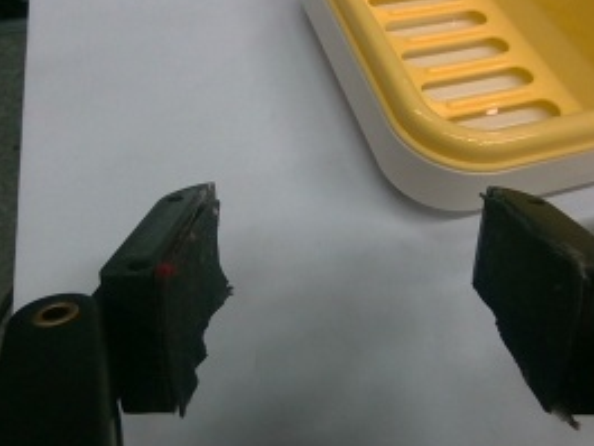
At what distance from the camera does the soap dish at (489,61) appear? Reply in plain English.
The soap dish at (489,61) lies at roughly 17.4 centimeters from the camera.

What's the distance between the point at (418,84) and the soap dish at (489,61)? Reply in plain English.
A string stretched from the point at (418,84) to the soap dish at (489,61) would measure 3.0 centimeters.

If I'm looking through this camera, how far away is the point at (39,243)? Reply in plain English.
The distance between the lens and the point at (39,243) is 14.4 centimeters.

